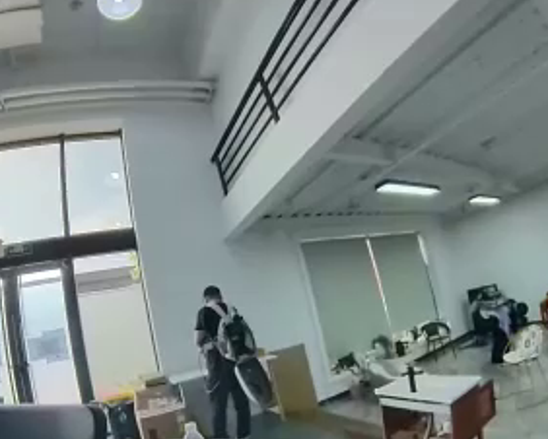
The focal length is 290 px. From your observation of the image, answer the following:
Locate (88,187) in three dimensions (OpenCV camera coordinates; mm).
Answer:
(-2575, -571, 3709)

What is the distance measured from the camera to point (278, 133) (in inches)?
110.12

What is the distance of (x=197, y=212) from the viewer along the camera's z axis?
13.245 ft

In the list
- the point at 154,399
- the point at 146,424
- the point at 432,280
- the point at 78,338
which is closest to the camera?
the point at 146,424

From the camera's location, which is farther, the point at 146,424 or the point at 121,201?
the point at 121,201

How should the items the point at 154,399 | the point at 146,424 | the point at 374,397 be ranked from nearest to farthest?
the point at 146,424, the point at 154,399, the point at 374,397

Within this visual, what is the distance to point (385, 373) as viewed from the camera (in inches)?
138.69

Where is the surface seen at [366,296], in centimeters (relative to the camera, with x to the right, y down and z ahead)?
(166.1, 129.3, 511.6)

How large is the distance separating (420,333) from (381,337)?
1.08 m

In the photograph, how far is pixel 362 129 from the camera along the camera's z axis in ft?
9.34

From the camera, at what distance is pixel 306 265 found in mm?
4718

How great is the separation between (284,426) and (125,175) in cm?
395.9

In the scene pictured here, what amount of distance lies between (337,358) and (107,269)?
3.70m

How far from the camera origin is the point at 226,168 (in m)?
4.24

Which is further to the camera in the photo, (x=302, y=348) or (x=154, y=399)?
(x=302, y=348)

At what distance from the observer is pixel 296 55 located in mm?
2642

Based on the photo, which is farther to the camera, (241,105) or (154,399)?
(241,105)

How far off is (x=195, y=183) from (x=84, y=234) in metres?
1.71

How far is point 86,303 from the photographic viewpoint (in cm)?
307.2

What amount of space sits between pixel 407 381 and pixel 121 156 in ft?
14.81

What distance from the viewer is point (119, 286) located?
11.050 ft

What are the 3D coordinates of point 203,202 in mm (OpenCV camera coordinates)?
(-988, -254, 4144)

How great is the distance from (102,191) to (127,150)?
0.69 m
